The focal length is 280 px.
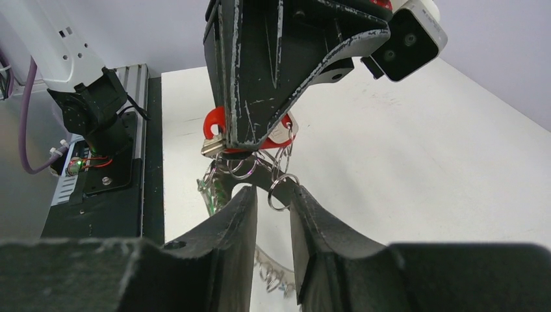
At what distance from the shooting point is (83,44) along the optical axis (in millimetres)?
385

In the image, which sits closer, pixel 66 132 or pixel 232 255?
pixel 232 255

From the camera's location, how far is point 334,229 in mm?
87

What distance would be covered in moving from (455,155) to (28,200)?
27.74 inches

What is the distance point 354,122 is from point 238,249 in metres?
0.507

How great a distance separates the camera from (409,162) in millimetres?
475

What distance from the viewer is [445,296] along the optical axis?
29 millimetres

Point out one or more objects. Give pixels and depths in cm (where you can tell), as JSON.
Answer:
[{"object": "red tag", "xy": [214, 120], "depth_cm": 13.0}, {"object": "green-tagged key", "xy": [209, 192]}]

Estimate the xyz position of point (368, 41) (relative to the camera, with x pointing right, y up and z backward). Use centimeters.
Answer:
(5.6, 7.1, -16.9)

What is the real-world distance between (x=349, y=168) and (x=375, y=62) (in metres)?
0.261

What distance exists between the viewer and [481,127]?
537 mm

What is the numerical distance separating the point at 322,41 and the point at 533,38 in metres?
0.601

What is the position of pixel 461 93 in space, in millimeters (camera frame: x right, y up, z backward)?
(410, 143, -615)

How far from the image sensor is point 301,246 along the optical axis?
0.098 m

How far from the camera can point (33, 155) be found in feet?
1.630

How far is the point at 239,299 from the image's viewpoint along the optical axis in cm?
8.2

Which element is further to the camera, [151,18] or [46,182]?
[151,18]

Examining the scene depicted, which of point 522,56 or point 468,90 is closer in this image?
point 522,56
